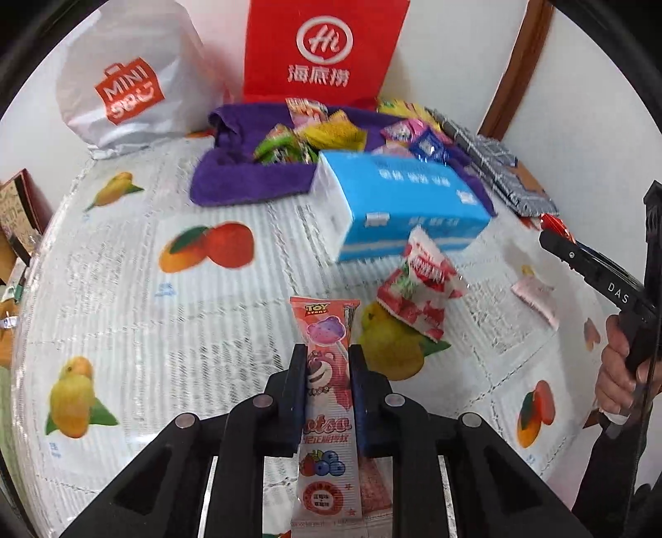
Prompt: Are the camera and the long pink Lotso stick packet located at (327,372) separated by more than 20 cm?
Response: no

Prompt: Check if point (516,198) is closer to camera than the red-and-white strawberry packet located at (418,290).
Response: no

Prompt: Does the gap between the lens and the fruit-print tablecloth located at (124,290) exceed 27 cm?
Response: no

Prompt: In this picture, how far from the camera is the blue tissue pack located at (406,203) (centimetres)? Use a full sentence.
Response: The distance between the lens and the blue tissue pack located at (406,203) is 18 cm.

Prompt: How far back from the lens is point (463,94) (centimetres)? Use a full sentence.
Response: The picture puts point (463,94) at a depth of 46 cm.

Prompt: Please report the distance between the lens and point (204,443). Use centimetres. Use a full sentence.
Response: From the look of it, point (204,443) is 6 cm from the camera.

